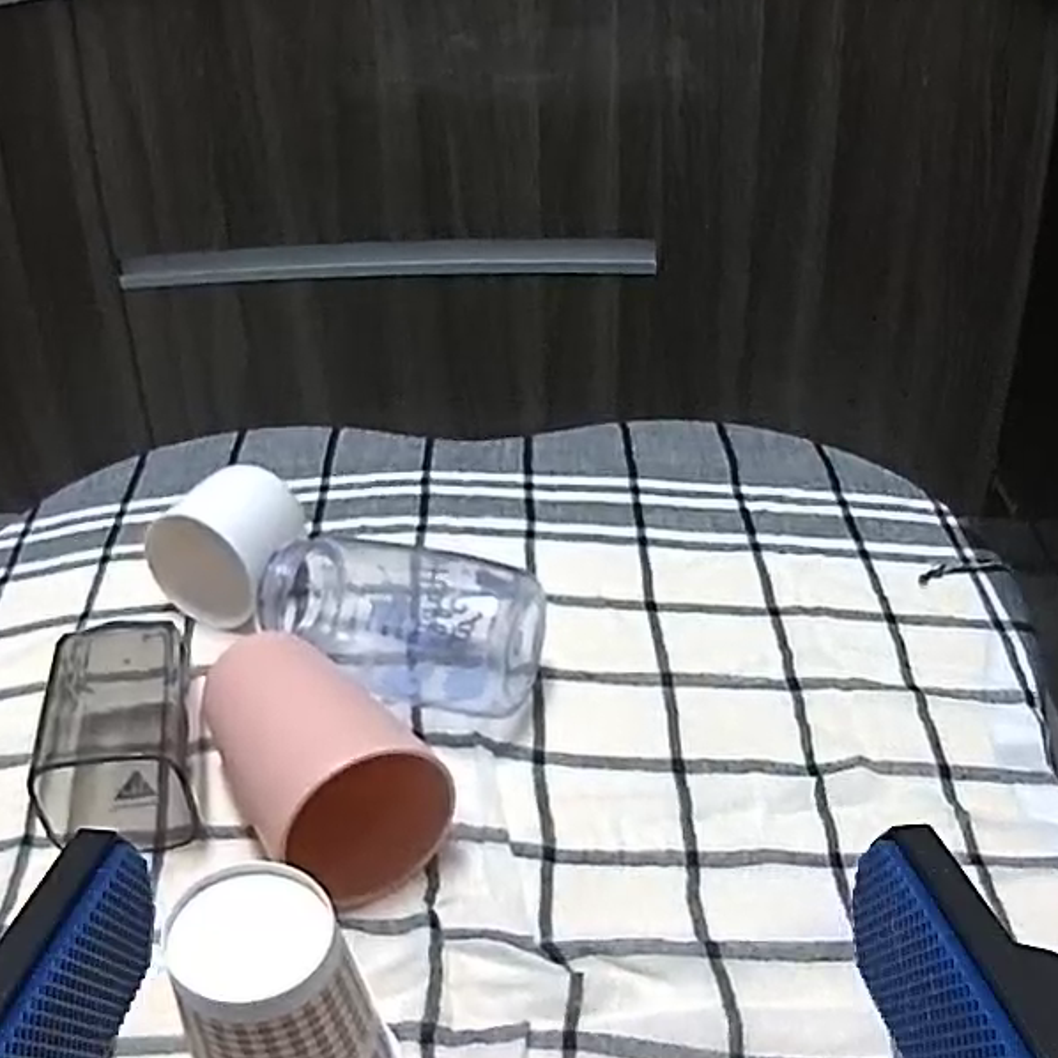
Input: In this wrist-camera image, is the white cup seen at column 292, row 1051 farther from the camera than the pink cup seen at column 273, row 683 or closer to it?
Output: Closer
Input: Is the width of the pink cup seen at column 273, row 683 larger than 49mm? Return a boolean.
Output: True
Input: Direction in the image for moving the pink cup seen at column 273, row 683 to the white cup seen at column 292, row 1051? Answer up or down.
Output: Down
